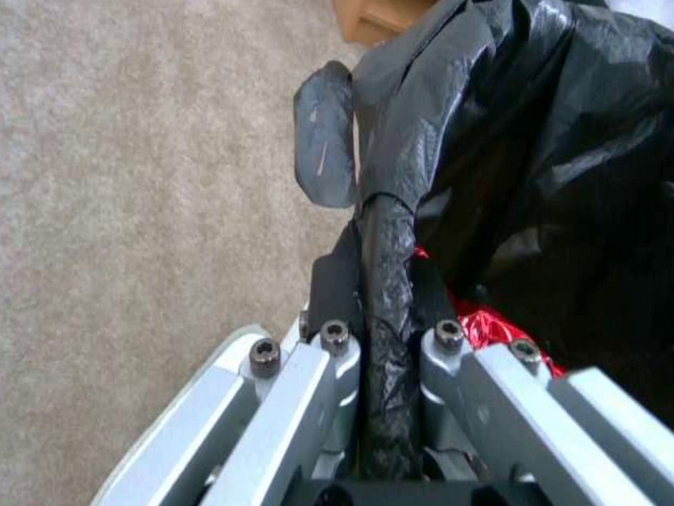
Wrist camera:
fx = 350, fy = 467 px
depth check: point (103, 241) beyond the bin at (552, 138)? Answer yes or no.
Yes.
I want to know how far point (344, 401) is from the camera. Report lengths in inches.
Approximately 3.3 in.
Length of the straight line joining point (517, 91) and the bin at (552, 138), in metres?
Approximately 0.031 m.
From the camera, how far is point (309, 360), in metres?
Approximately 0.078 m.
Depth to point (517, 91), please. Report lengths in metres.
Approximately 0.148 m.
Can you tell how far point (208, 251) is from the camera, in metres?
Approximately 0.479 m.
